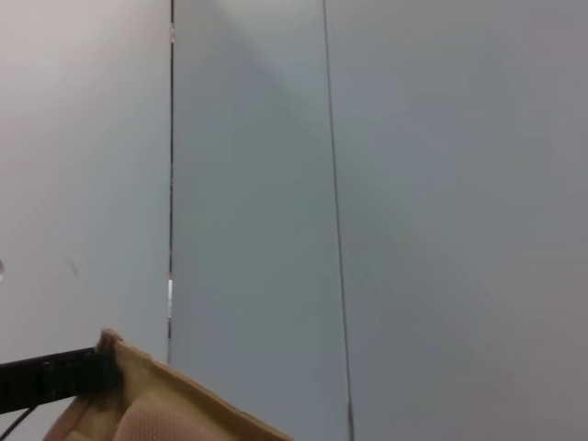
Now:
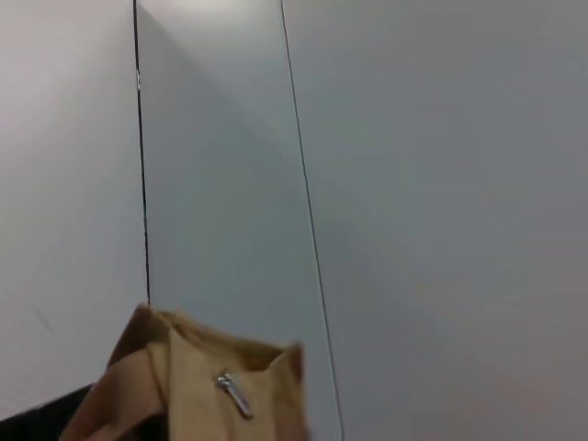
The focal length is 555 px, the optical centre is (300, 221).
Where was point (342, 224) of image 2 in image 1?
[365, 189]
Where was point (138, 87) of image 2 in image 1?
[171, 40]
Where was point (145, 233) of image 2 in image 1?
[171, 186]
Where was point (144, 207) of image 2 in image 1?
[171, 159]
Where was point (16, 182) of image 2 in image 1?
[50, 126]
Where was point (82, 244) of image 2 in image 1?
[110, 192]
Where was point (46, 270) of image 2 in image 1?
[74, 214]
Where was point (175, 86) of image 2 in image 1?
[207, 40]
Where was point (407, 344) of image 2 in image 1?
[420, 309]
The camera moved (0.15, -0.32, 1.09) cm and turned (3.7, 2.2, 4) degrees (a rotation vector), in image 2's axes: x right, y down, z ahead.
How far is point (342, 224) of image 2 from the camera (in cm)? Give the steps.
Same point in image 1: (365, 189)
Lens distortion: small
With the camera's turn undone = (365, 189) rotated by (-3.7, -2.2, -4) degrees = (342, 221)
Disparity in y = 221 - 224 = -3 px, too small to triangulate
Depth ~ 65.3 cm
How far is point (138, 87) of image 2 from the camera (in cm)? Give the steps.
Same point in image 1: (171, 40)
Lens distortion: small
With the camera's turn undone = (171, 40) rotated by (-3.7, -2.2, -4) degrees = (140, 87)
Disparity in x = 140 - 138 = 2 px, too small to triangulate
Depth ~ 108.3 cm
